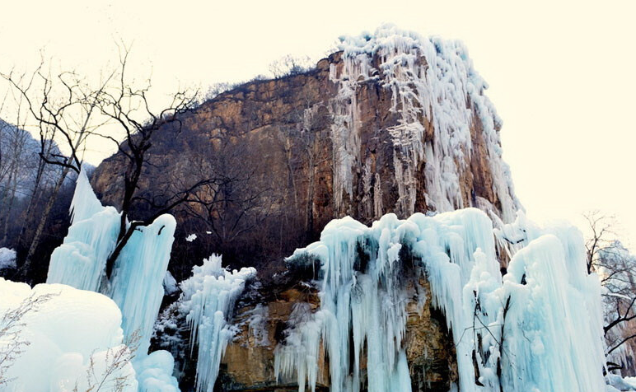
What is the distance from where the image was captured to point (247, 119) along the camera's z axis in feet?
69.7

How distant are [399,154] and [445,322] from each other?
805cm

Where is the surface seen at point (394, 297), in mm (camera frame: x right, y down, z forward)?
(1454, 1948, 8936)

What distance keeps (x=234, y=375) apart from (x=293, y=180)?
10.4m

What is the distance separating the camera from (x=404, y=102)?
1695 cm

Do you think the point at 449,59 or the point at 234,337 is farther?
the point at 449,59

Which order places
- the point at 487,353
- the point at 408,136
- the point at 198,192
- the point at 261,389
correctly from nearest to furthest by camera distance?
the point at 487,353 < the point at 261,389 < the point at 408,136 < the point at 198,192

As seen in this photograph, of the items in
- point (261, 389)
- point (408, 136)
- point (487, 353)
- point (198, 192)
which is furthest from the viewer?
point (198, 192)

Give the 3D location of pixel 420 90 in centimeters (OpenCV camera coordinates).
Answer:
(372, -385, 1724)

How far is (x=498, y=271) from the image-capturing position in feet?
28.2

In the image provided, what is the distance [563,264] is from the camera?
6902 millimetres

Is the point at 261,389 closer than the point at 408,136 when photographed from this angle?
Yes

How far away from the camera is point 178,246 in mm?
13733

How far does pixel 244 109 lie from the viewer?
850 inches

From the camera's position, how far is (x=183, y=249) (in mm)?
13682

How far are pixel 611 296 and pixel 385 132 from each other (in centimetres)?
840

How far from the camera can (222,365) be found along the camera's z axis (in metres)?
8.84

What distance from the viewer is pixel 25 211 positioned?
1662cm

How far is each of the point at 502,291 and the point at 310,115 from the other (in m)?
13.7

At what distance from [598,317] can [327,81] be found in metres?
15.0

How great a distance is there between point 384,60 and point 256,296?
12126mm

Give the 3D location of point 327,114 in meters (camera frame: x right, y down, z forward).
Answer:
(0.37, -3.32, 19.05)

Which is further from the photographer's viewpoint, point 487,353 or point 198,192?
point 198,192
